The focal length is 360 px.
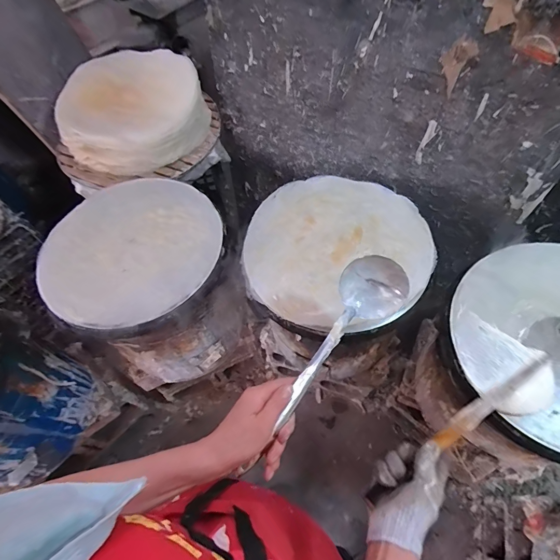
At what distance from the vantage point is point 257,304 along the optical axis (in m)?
0.726

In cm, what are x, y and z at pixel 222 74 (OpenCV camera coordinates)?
(-15.6, -55.6, 97.1)

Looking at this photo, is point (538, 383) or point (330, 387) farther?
point (330, 387)

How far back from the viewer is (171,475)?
397 millimetres

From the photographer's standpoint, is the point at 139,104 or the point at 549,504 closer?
the point at 549,504

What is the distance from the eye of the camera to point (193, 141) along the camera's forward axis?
3.496ft

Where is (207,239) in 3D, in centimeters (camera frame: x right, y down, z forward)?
(-15.4, -8.7, 76.5)

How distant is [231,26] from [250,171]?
44.0 cm

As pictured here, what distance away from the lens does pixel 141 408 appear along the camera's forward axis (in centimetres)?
128.6

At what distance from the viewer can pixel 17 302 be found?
1.141 m

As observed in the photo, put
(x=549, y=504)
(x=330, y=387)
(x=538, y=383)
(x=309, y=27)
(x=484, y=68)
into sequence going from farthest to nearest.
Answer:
1. (x=330, y=387)
2. (x=549, y=504)
3. (x=309, y=27)
4. (x=484, y=68)
5. (x=538, y=383)

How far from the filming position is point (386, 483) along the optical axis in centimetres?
50.6

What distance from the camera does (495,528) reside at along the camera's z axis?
124.0 cm

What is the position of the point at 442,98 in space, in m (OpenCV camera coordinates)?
(0.326, -0.364, 0.722)

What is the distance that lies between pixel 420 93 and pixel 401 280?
448mm

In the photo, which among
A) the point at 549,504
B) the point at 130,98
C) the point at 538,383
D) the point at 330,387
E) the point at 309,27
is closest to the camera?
the point at 538,383

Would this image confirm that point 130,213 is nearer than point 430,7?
No

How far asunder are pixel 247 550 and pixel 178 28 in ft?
9.091

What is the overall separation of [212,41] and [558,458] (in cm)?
115.7

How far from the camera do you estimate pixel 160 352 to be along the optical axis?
851mm

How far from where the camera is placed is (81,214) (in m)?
0.825

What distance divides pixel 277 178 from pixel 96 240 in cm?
60.3

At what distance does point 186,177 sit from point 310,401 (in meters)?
1.024
